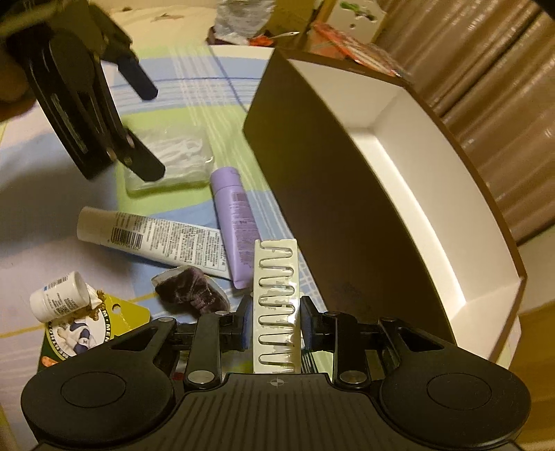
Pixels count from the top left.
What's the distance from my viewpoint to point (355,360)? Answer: Approximately 6.4 cm
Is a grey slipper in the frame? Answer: Nope
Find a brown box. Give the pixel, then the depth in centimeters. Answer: (332,208), 19.6 cm
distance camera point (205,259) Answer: Approximately 20.5 cm
